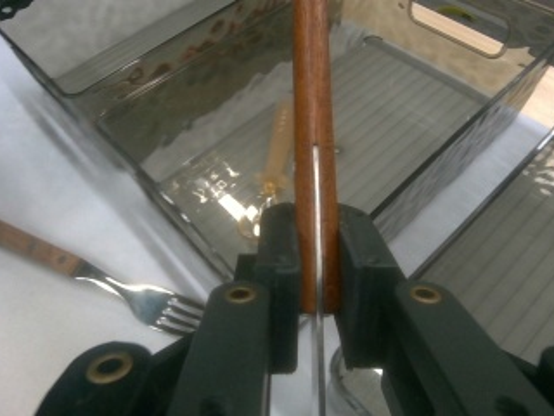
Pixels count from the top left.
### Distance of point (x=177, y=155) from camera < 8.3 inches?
no

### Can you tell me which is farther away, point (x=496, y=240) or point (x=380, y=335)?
point (x=496, y=240)

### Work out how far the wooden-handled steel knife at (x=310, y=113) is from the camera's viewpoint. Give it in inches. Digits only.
3.6

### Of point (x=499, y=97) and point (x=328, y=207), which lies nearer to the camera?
point (x=328, y=207)

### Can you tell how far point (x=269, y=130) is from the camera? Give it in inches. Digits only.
11.8

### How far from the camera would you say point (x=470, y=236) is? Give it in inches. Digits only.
9.4

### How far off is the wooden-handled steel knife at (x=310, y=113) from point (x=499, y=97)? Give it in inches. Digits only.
6.3

